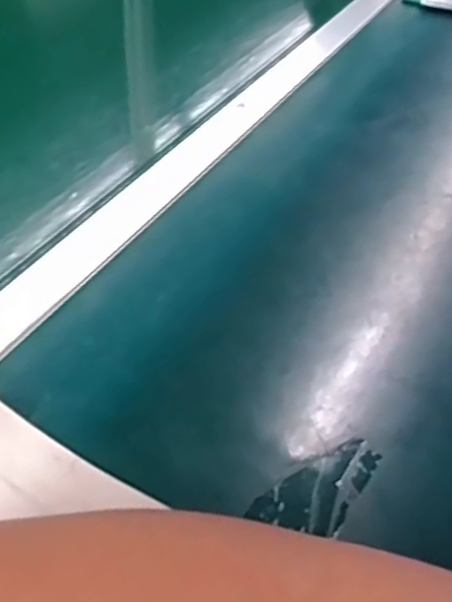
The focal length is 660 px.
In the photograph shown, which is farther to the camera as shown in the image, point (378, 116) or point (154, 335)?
point (378, 116)

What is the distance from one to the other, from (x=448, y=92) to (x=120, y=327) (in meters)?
0.453

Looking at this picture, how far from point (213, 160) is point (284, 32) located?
0.966ft

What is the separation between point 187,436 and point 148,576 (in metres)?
0.123

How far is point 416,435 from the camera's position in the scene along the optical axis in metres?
0.384

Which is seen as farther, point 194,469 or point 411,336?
point 411,336

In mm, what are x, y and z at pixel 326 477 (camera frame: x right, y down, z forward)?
(53, 93, 362)

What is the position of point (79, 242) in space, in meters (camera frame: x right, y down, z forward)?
(-0.109, -0.044, 0.481)

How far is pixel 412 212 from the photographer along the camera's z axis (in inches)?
20.68

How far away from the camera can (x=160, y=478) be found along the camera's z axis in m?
0.355

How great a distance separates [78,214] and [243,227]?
0.128 meters

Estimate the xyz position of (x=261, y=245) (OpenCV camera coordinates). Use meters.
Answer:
(0.025, -0.042, 0.489)

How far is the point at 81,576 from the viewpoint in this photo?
255mm

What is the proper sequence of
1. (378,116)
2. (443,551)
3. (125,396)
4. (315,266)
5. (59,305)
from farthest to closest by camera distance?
1. (378,116)
2. (315,266)
3. (59,305)
4. (125,396)
5. (443,551)

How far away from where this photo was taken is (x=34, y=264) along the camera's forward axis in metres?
0.460

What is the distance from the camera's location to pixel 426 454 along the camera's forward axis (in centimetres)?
37.6

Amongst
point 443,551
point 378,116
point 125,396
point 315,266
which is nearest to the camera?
point 443,551

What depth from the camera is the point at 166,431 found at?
14.76 inches

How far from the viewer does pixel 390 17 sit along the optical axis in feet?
2.673

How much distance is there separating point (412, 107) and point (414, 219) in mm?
193

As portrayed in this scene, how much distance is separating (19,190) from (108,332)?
179 millimetres

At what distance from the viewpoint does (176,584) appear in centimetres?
25.2

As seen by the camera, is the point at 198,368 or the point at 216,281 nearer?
the point at 198,368
